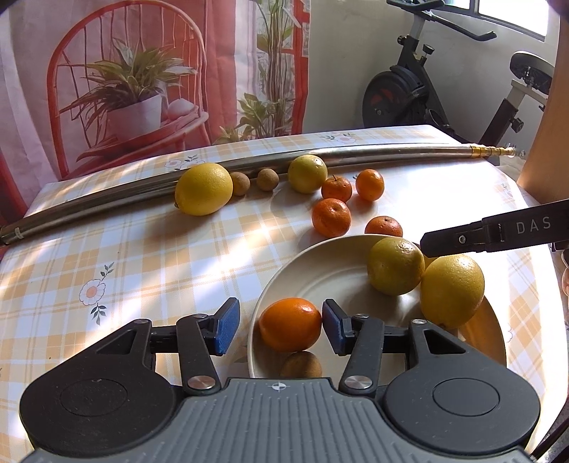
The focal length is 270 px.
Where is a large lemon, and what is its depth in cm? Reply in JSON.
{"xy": [307, 171], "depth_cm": 29.3}
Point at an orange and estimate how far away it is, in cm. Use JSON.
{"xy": [291, 323], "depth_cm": 13.9}
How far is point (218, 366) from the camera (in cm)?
16.7
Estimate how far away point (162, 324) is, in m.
0.188
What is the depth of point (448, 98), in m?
0.996
